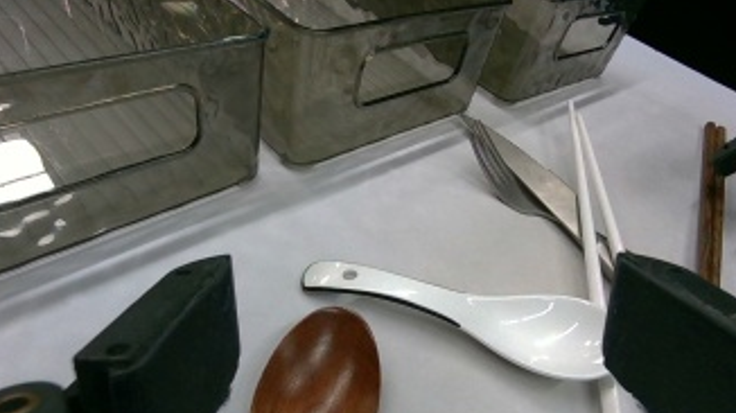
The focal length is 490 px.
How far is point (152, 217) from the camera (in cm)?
21.6
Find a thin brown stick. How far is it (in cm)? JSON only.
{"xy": [714, 132], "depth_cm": 39.3}
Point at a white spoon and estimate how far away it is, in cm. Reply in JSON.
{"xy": [540, 330], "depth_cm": 20.6}
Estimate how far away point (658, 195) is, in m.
0.32
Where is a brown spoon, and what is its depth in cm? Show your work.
Position in the image: (314, 405)
Endpoints: (251, 411), (375, 411)
Size in pixels = 375 - 251 = 124 px
True size ≈ 4.1 cm
Distance = focal length × true size / size in pixels = 490 × 4.1 / 124 = 16.2 cm
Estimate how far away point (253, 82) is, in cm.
20.6
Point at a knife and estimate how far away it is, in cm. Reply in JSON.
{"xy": [545, 183], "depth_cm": 28.6}
